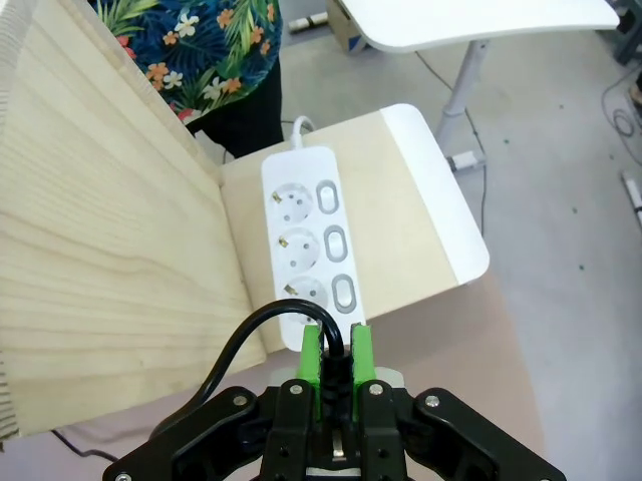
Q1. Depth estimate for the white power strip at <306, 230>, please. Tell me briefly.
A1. Estimated at 309 millimeters.

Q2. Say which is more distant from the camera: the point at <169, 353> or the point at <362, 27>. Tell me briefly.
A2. The point at <362, 27> is deeper.

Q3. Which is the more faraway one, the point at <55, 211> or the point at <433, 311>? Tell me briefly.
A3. The point at <433, 311> is further.

